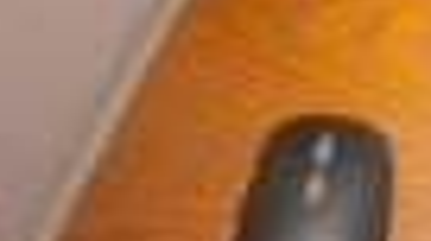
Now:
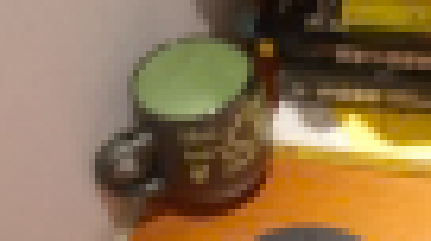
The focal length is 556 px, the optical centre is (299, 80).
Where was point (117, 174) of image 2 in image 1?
out of view
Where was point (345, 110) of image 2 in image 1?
out of view
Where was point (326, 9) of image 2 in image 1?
out of view
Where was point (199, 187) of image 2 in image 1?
out of view
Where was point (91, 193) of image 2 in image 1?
out of view
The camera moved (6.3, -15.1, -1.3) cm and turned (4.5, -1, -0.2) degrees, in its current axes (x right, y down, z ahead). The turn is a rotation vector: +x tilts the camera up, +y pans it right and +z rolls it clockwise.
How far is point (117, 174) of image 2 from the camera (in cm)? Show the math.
Match in image 1: out of view, so can't triangulate
Depth by eye ≈ 33.9 cm
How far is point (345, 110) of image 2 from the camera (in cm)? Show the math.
Match in image 1: out of view, so can't triangulate
Depth by eye ≈ 42.2 cm
